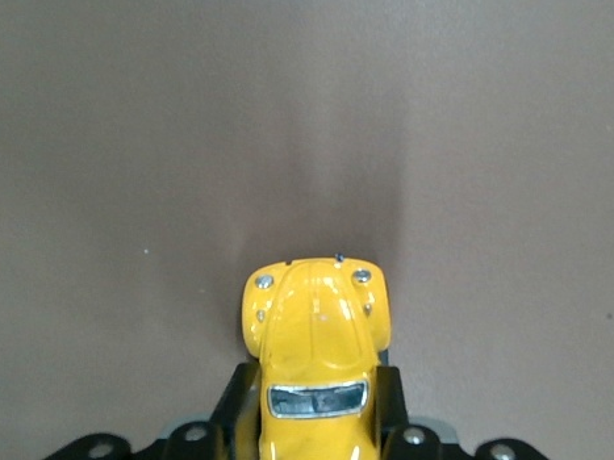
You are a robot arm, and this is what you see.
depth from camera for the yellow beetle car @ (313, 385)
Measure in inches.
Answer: 5.8 inches.
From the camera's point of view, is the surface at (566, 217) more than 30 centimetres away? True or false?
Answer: False.
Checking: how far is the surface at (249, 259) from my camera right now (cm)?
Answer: 17.4 centimetres.
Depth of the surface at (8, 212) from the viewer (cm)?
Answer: 17.2 centimetres.
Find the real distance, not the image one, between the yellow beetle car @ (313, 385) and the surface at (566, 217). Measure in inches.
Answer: 4.1 inches.
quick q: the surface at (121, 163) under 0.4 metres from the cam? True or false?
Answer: True.
